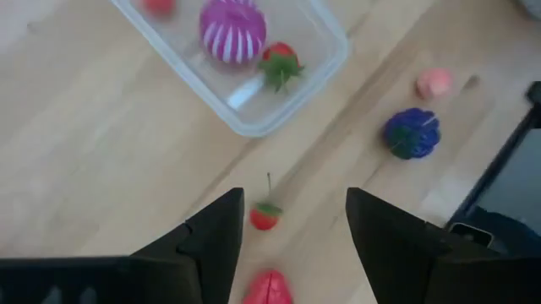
Query: Would a rightward motion of the gripper carry it away from the small stemmed strawberry at (264, 216)?
Result: yes
Query: How do I get the striped magenta fruit at (232, 30) to the location of the small stemmed strawberry at (264, 216)? Answer in camera directions: left/right, up/down, forward/back. Measure in inches.
Result: right by 0.9 inches, down by 5.9 inches, forward by 1.2 inches
